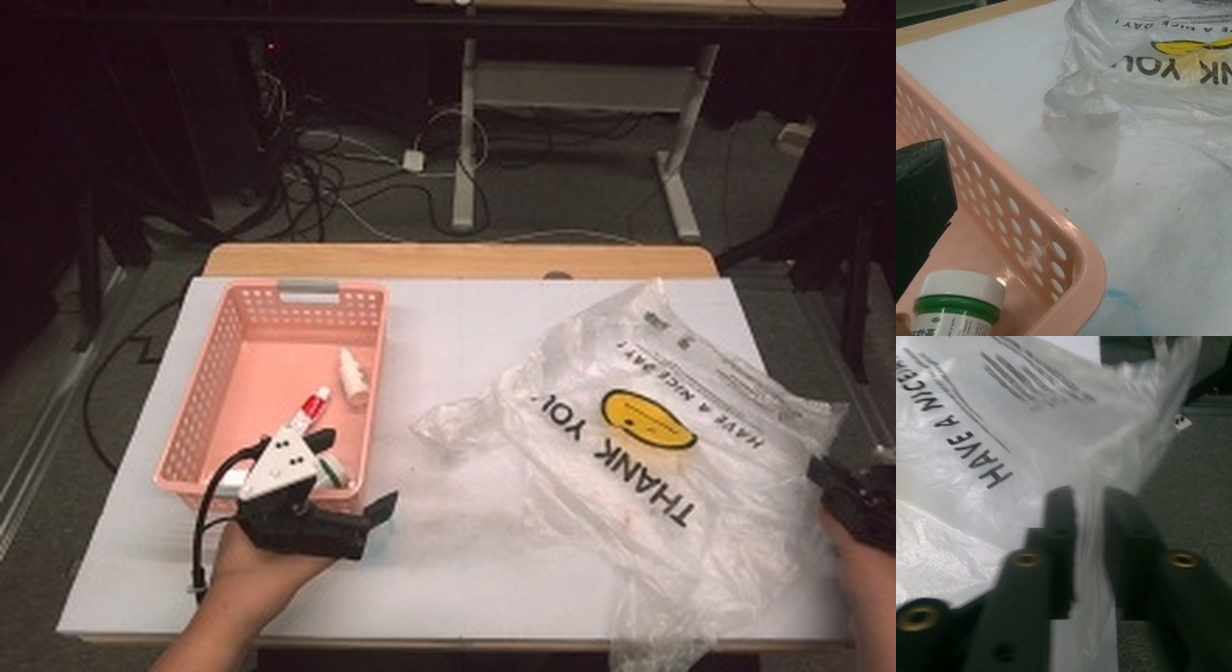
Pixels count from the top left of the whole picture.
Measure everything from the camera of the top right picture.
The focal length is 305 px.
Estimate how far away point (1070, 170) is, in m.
0.244
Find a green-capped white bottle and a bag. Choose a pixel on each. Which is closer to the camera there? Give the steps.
Green-capped white bottle: pixel (957, 305), depth ~ 13.1 cm
Bag: pixel (1225, 77), depth ~ 34.8 cm
Compare the depths: 13.1 < 34.8
Answer: green-capped white bottle
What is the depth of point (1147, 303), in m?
0.176
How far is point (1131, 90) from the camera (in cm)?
32.2
